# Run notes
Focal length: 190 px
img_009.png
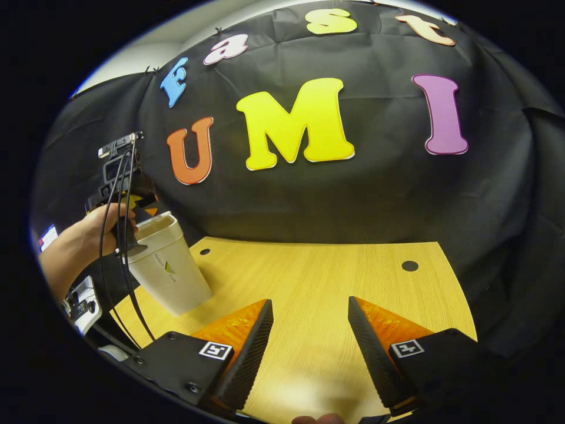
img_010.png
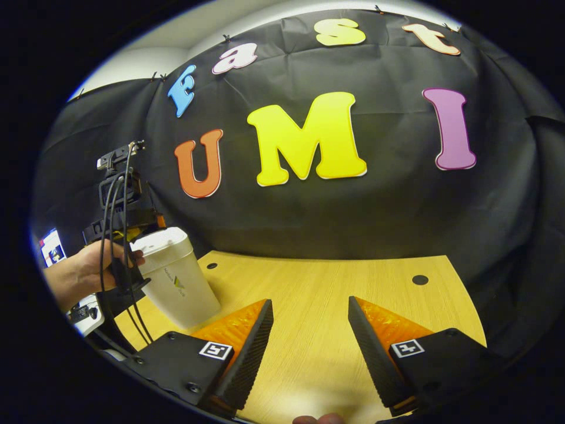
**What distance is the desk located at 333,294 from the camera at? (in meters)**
0.488 meters.

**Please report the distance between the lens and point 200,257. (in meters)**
0.914 meters.

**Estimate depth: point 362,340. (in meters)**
0.087 meters.

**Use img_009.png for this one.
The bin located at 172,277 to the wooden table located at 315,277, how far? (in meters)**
0.416 meters.

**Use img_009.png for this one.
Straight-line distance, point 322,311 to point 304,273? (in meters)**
0.173 meters.

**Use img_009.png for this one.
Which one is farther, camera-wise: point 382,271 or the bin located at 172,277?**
Point 382,271.

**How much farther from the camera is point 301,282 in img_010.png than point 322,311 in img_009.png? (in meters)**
0.183 meters.

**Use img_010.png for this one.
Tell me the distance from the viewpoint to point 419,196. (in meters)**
0.448 meters.

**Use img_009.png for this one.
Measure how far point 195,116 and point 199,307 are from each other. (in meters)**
0.806 meters.

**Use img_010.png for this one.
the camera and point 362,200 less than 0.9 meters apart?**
Yep.

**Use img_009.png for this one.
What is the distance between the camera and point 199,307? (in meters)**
0.468 meters.

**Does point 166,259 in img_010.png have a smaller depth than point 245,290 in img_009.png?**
Yep.

